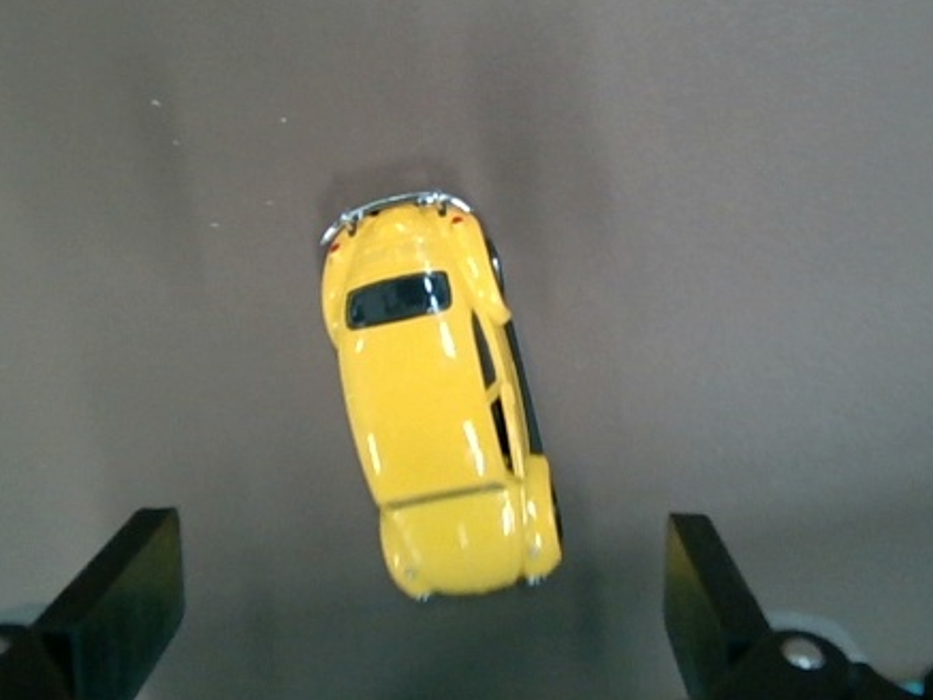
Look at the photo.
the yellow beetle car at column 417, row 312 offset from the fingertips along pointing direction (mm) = 35
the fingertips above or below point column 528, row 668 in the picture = above
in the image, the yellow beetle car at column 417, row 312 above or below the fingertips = above
